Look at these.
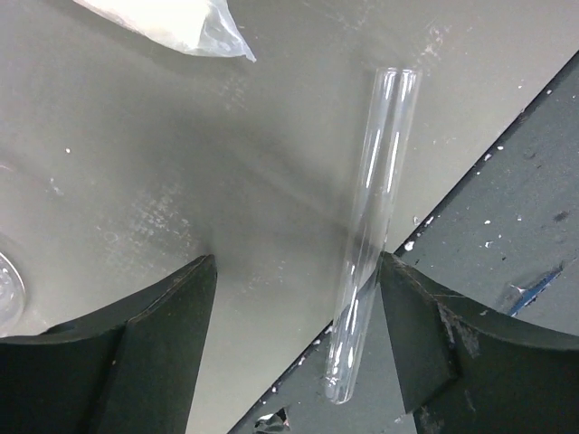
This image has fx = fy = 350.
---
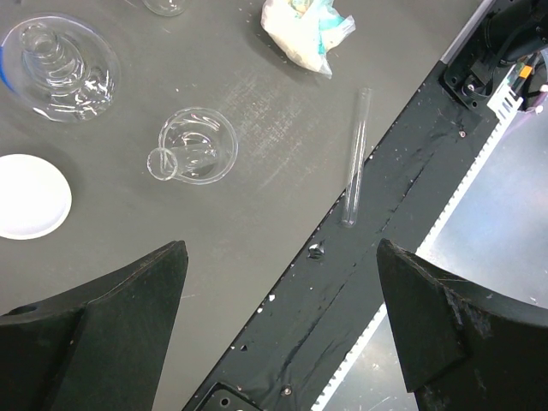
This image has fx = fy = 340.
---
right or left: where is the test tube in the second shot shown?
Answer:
Right.
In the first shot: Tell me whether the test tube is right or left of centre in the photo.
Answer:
Right.
